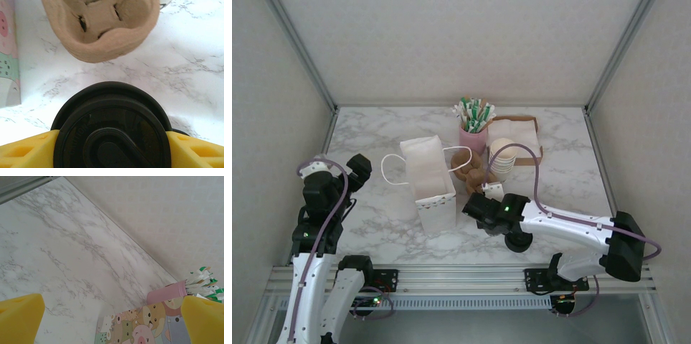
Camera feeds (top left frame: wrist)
[INFO] end effector lateral offset to the carrier seen at (101,28): 14 millimeters left.
[INFO] Image-frame vertical shift to point the jaws at the round black lid seen at (112,133): Up.
[INFO] TCP to the carrier seen at (101,28) along tool axis: 113 millimeters.
[INFO] Cam-frame fingertip up/down to face the carrier seen at (101,28): Up.
